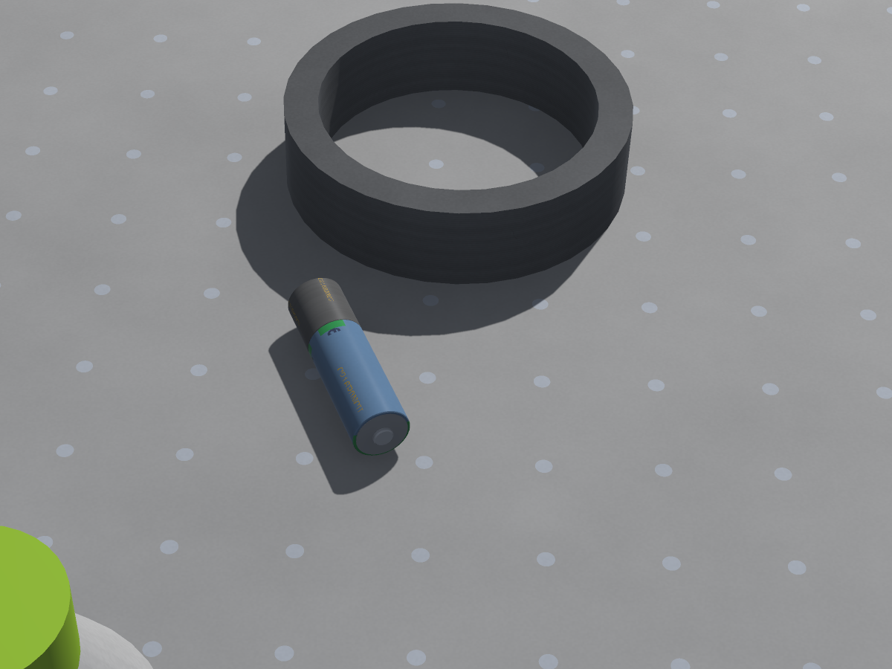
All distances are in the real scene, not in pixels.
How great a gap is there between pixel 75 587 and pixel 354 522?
6.4 cm

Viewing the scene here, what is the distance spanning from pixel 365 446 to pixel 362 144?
121mm

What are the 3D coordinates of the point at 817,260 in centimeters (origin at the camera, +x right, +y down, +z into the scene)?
(9.9, -2.0, 49.4)

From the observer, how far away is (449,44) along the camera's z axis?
0.534 m

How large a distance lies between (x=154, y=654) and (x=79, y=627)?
0.383 ft

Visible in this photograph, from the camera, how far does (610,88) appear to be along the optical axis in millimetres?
507

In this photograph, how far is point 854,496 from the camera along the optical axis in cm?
43.3

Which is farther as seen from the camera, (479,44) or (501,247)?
(479,44)

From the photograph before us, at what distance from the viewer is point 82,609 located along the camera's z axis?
1.324 feet

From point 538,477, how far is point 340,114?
0.470 ft

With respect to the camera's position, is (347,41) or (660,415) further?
(347,41)

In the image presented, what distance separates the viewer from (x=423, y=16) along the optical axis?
20.86 inches

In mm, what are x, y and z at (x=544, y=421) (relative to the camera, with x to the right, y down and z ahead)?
(24, 21, 448)

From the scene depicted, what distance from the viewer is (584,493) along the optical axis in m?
0.432

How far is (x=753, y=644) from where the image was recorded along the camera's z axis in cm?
40.1

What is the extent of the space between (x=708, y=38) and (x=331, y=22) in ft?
0.380

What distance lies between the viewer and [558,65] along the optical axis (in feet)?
1.717

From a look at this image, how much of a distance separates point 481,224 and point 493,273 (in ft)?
0.057

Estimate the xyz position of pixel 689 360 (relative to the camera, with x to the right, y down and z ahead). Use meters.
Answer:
(0.061, 0.006, 0.465)

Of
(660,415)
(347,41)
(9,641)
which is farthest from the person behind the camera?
(347,41)

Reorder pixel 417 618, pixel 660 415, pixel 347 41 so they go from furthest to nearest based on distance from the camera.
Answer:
pixel 347 41 → pixel 660 415 → pixel 417 618

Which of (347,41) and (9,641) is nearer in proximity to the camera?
(9,641)

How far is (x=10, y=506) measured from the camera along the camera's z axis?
16.71 inches
